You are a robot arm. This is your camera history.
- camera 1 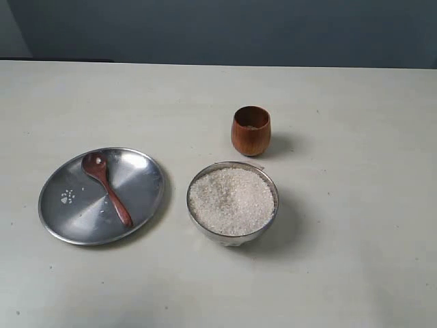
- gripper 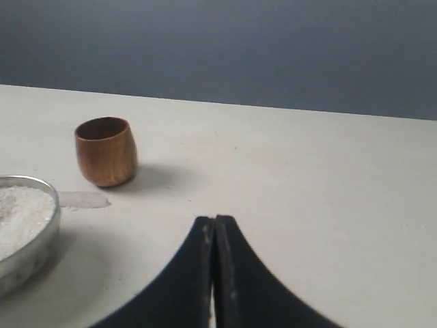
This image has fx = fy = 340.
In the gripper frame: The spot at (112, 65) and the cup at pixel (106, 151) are 21.3 in apart.
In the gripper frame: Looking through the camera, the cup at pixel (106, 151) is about 16.1 in away.
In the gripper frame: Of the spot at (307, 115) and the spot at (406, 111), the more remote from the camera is the spot at (406, 111).
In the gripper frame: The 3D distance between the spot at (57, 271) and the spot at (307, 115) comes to 19.4 in.
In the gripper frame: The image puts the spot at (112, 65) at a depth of 34.7 in.
